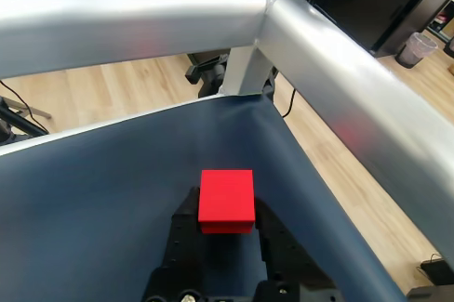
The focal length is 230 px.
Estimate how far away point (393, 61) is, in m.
2.425
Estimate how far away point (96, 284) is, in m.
0.115
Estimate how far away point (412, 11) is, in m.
1.992
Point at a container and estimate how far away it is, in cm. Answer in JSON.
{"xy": [420, 45], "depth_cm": 226.4}
